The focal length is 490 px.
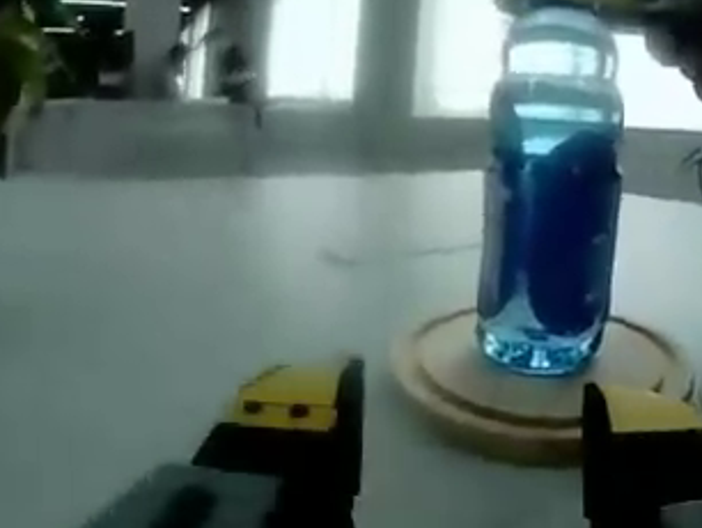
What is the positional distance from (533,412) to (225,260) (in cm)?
40.0

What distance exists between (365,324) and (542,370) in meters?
0.16

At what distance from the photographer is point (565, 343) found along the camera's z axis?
9.01 inches

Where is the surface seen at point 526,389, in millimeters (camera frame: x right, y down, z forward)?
(84, 66, 228)

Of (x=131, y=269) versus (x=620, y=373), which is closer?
(x=620, y=373)

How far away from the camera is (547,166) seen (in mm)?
204

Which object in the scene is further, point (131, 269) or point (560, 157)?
point (131, 269)

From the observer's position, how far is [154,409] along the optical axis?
0.819 feet

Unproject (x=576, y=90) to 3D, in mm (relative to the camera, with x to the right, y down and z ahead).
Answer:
(98, -75, 186)

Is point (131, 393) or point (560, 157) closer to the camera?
point (560, 157)

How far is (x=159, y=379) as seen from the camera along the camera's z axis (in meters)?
0.28

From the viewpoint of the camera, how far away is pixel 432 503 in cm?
18.6

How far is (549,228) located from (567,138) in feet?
0.14

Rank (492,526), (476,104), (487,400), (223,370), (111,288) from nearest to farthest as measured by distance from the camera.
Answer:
(492,526) → (487,400) → (223,370) → (111,288) → (476,104)

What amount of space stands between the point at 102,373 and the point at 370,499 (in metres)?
0.19

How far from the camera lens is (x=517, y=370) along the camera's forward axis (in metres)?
0.25

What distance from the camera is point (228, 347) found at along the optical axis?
0.33 metres

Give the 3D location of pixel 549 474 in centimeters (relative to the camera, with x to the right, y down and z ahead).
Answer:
(8.1, 9.9, 19.3)

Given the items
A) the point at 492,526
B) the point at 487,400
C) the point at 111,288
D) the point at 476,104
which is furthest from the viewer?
the point at 476,104

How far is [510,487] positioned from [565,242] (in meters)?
0.12

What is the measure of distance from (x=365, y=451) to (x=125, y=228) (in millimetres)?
552

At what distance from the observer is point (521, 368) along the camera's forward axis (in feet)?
0.80

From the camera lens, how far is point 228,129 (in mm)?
1110
